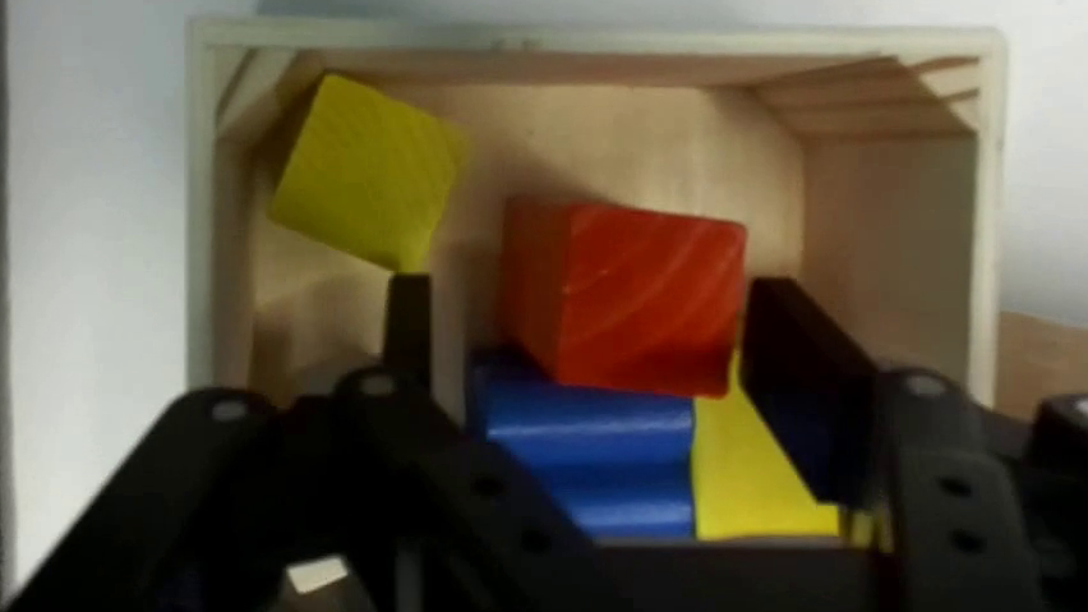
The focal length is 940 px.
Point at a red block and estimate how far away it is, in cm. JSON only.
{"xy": [621, 279], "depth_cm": 15.2}
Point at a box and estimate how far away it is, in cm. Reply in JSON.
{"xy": [814, 134], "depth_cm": 20.3}
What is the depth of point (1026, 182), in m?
0.220
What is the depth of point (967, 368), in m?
0.155
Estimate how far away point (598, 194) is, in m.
0.210
